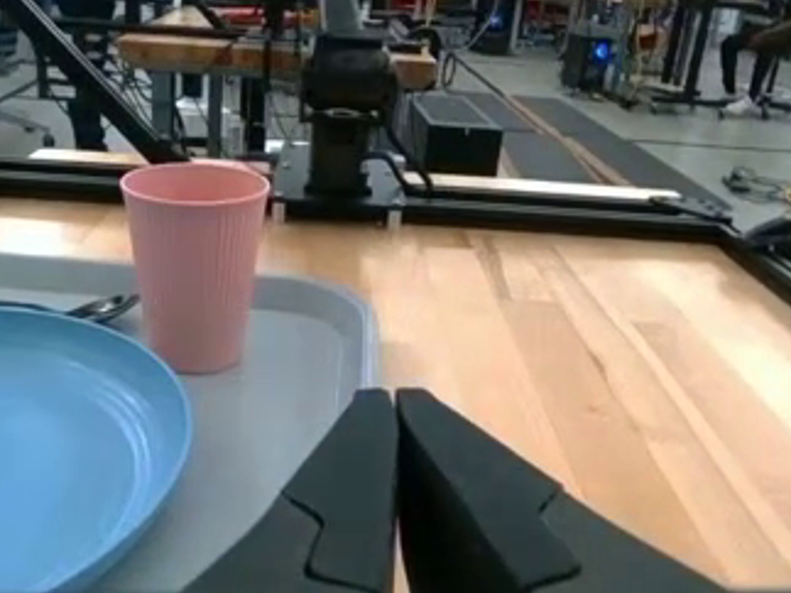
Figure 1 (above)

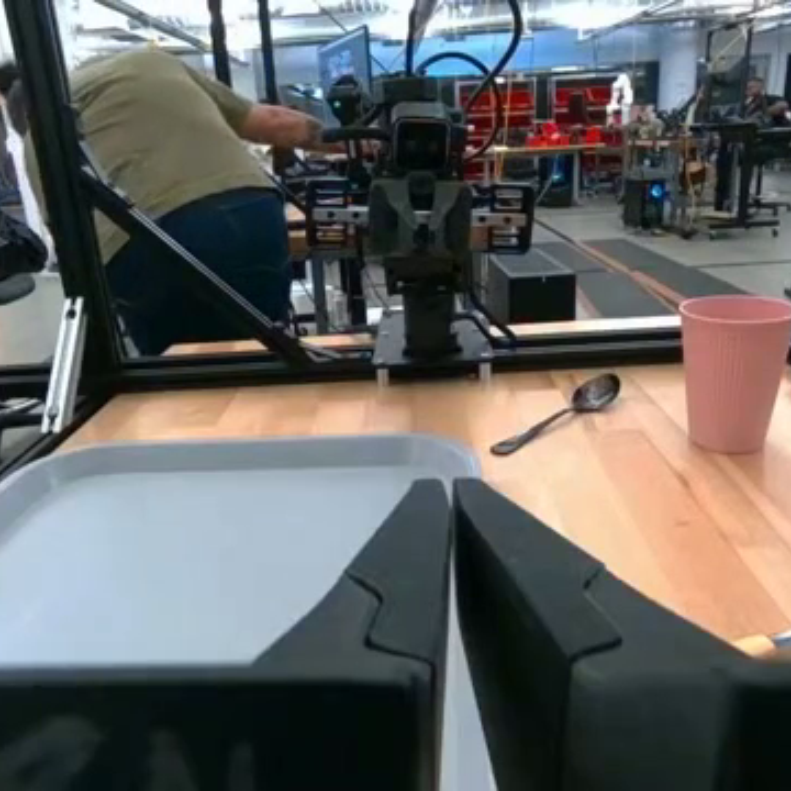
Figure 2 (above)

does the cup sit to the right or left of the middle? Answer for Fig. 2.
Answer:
Right.
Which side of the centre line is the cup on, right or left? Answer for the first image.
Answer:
Left.
